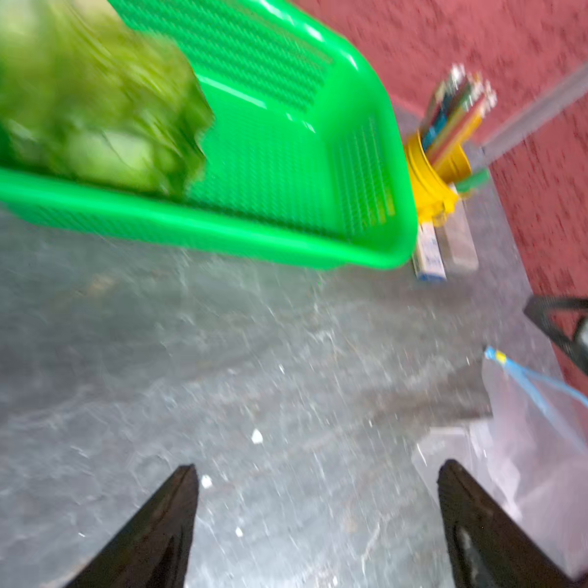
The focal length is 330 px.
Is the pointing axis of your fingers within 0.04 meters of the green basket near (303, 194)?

Yes.

